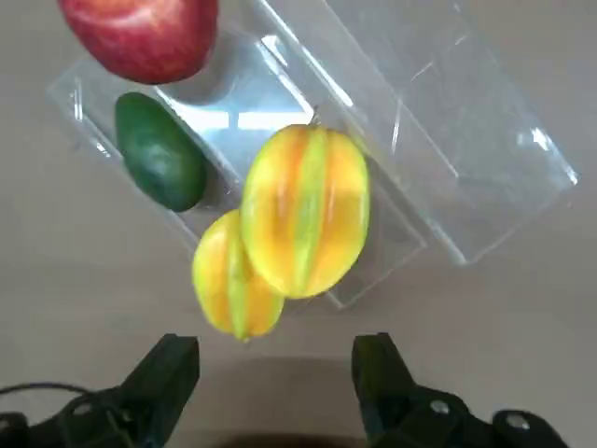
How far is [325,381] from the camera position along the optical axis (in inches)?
14.96

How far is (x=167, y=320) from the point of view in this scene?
1.215 ft

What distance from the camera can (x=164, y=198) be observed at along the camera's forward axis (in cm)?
26.7

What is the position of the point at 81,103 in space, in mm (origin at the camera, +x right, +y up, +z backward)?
(-202, 115, -329)

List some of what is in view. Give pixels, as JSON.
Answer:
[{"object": "clear acrylic display platform", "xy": [466, 169]}]

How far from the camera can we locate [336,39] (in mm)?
311

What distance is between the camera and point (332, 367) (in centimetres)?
37.7

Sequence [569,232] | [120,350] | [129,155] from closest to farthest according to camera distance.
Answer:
[129,155]
[569,232]
[120,350]

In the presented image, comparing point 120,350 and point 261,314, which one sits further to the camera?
point 120,350

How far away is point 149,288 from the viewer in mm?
364

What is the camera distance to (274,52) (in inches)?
12.43

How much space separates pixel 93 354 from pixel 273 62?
348mm

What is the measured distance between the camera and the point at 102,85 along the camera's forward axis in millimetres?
325

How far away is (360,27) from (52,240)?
355 millimetres

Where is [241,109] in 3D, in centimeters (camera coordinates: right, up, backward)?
(-5.5, 10.7, -32.6)

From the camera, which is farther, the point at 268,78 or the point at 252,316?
the point at 268,78

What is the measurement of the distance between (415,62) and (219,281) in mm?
248

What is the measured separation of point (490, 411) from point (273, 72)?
409mm
